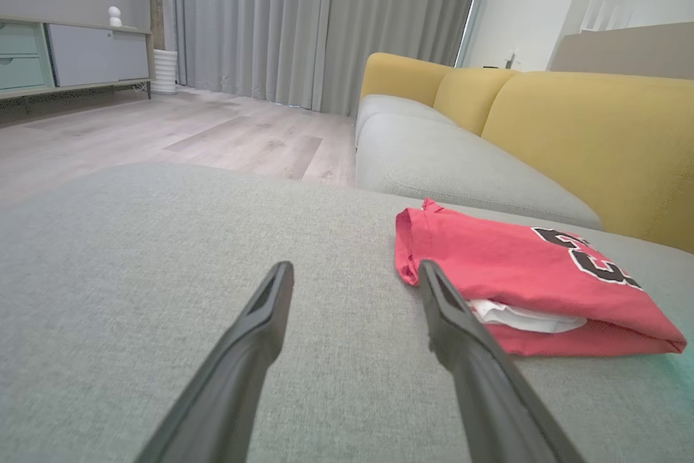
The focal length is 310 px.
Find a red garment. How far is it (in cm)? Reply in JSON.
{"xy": [529, 267], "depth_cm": 26.1}
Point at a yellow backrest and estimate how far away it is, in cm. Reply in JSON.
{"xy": [646, 143], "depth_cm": 69.1}
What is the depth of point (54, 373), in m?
0.158
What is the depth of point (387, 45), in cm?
325.4
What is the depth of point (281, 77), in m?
3.411
